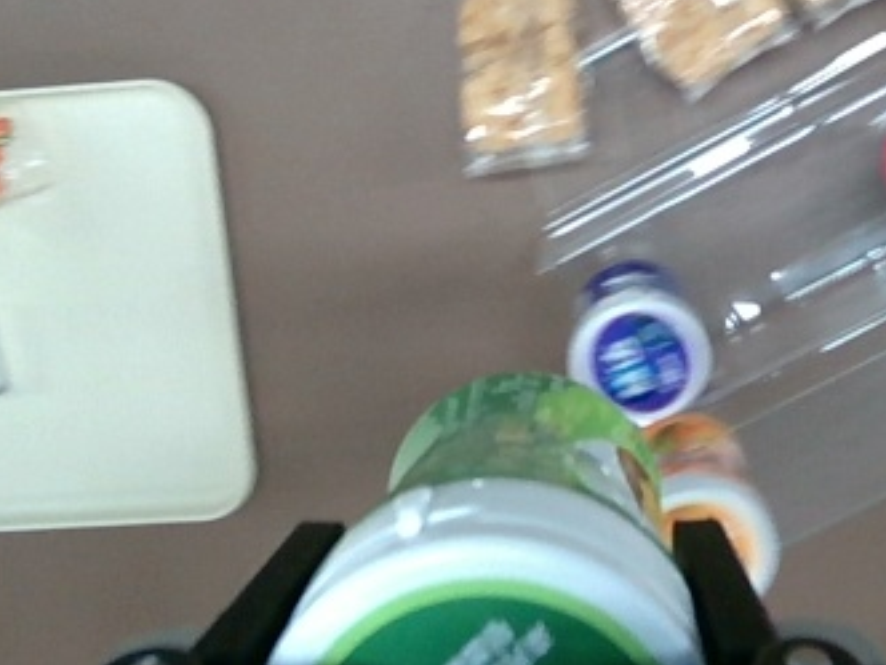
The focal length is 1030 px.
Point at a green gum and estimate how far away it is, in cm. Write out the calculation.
Location: (487, 642)
Edges: (297, 607), (692, 607)
Apparent size = 692 − 297 = 395 px
Physical size ≈ 4.5 cm
Depth = focal length × physical size ÷ apparent size = 1030 × 4.5 ÷ 395 = 11.7 cm
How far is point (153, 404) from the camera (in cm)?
61.8
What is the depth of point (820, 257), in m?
0.594
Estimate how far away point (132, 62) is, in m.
0.589
